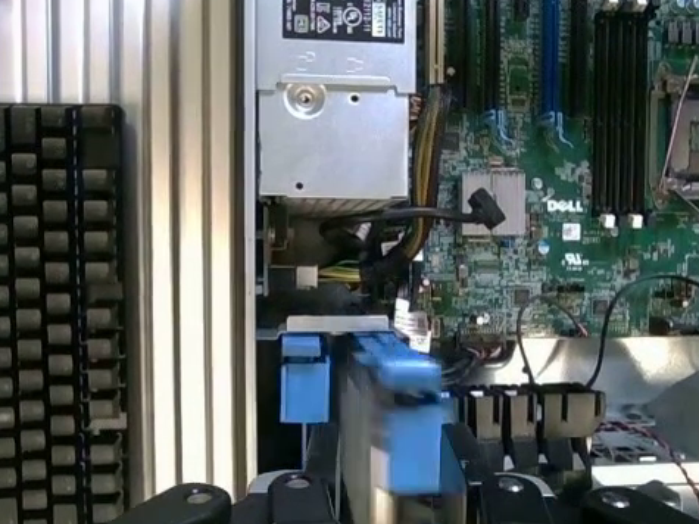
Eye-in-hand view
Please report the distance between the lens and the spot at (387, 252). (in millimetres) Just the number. 340
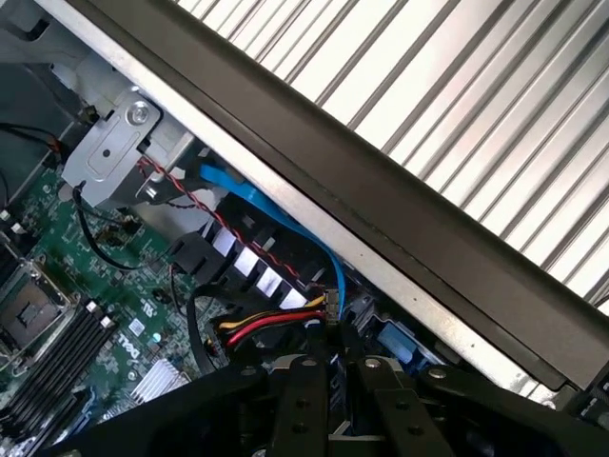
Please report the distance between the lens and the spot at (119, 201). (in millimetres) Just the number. 279
